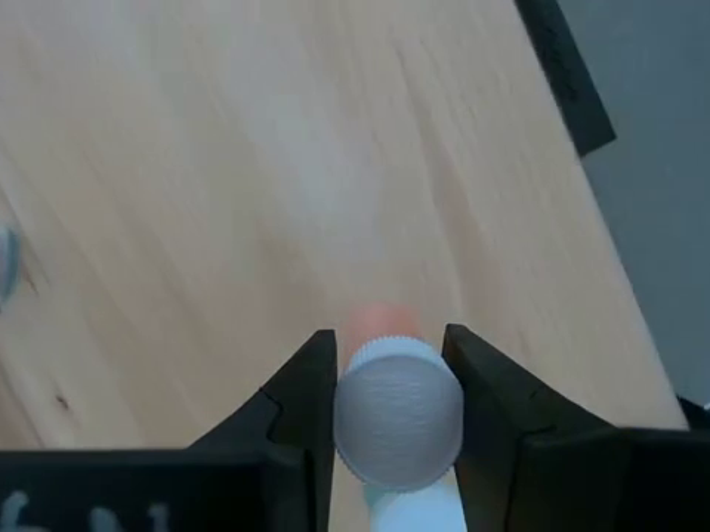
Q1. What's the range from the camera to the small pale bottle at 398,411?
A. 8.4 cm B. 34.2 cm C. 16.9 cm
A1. A.

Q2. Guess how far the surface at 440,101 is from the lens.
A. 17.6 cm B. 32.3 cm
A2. A.

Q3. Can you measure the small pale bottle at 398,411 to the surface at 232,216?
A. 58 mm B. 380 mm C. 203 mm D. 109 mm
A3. D.

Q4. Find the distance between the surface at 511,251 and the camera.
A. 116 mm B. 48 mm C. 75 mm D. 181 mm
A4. D.

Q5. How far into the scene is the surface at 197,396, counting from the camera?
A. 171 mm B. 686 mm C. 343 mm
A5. A.

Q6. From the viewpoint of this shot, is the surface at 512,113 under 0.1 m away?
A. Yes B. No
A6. B.

